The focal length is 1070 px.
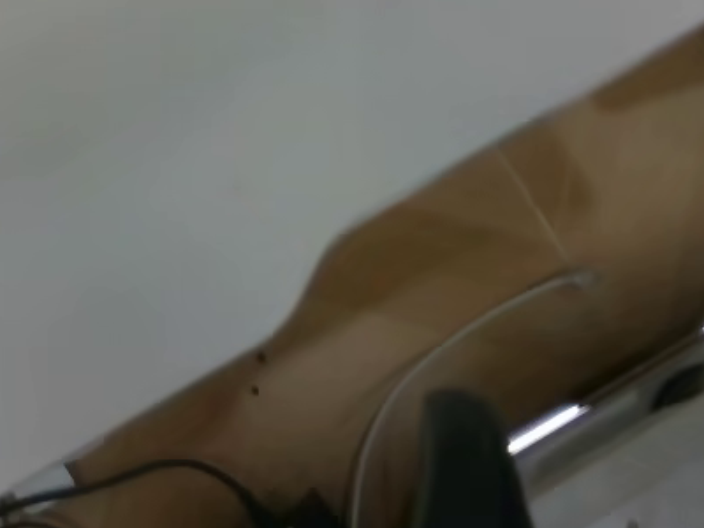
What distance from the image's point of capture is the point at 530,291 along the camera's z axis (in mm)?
1311

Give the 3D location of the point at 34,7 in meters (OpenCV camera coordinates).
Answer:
(-0.136, -0.110, 0.452)

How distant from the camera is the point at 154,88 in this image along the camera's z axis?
0.452m

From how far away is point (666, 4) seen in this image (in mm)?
478

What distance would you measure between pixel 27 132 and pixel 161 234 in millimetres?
71

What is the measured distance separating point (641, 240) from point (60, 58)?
1004mm

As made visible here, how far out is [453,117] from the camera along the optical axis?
463 mm

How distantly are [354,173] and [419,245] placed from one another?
846mm

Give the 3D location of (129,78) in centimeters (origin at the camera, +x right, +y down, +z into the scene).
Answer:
(-9.5, -7.9, 45.2)

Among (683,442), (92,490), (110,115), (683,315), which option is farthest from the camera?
(683,315)

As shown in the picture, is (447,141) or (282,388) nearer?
(447,141)

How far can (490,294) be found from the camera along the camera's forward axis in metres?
1.304

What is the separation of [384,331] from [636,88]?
0.436 metres

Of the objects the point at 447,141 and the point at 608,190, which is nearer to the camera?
the point at 447,141

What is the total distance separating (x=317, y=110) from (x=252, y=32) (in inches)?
1.74

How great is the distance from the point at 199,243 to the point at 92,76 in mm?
85

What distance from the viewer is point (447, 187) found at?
131.4cm

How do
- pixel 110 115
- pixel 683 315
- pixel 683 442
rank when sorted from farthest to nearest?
pixel 683 315
pixel 683 442
pixel 110 115

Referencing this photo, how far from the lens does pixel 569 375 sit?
4.287ft

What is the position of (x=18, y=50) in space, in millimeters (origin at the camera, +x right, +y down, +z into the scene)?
(-142, -91, 449)

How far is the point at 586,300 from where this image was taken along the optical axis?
4.325ft

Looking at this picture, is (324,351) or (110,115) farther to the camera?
(324,351)

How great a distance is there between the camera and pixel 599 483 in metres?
1.070
